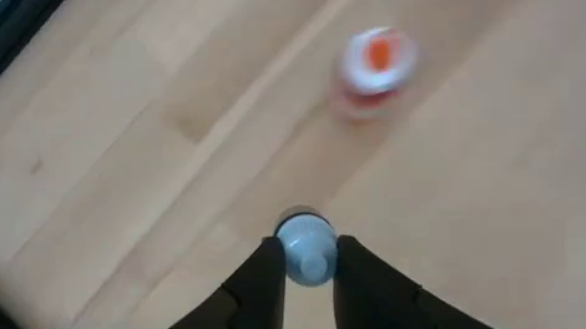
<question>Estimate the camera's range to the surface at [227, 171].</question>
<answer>28.1 centimeters.</answer>
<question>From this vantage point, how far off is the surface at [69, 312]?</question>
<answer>Roughly 28.0 centimeters from the viewpoint.</answer>
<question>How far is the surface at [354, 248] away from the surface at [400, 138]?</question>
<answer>Best guess: 19.5 centimeters.</answer>
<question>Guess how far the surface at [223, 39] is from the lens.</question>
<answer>Maybe 28.4 centimeters.</answer>
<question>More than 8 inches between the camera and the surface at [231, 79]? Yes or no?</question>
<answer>yes</answer>
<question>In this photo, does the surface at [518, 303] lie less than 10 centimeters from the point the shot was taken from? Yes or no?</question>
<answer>no</answer>
